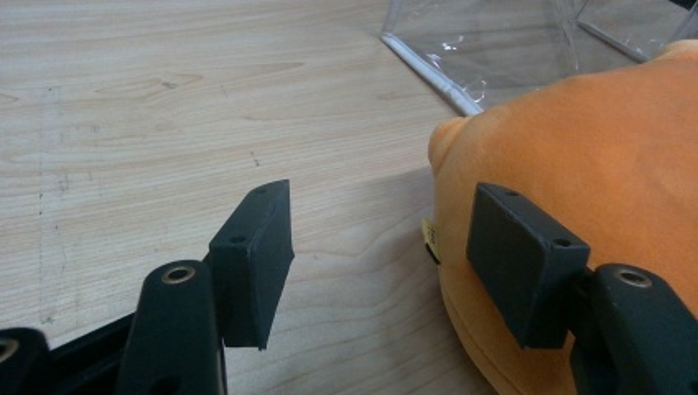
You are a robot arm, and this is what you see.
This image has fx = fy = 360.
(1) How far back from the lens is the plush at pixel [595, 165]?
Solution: approximately 106 millimeters
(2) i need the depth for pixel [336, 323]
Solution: approximately 144 millimeters
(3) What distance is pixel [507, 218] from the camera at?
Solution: approximately 83 millimeters
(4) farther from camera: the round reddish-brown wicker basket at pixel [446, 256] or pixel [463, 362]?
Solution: no round reddish-brown wicker basket in view
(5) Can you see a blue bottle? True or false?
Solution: false
